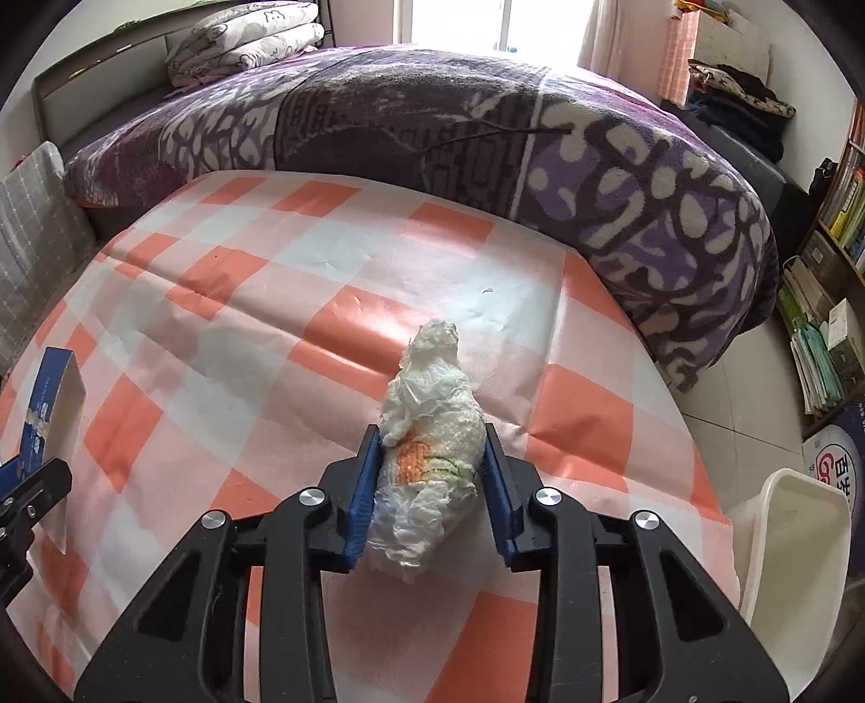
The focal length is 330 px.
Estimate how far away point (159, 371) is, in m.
0.141
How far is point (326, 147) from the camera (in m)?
0.269
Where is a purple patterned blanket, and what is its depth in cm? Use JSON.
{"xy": [433, 136], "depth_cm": 24.2}
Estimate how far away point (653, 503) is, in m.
0.124
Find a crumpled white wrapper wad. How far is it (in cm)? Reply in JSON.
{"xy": [433, 379], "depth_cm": 10.9}
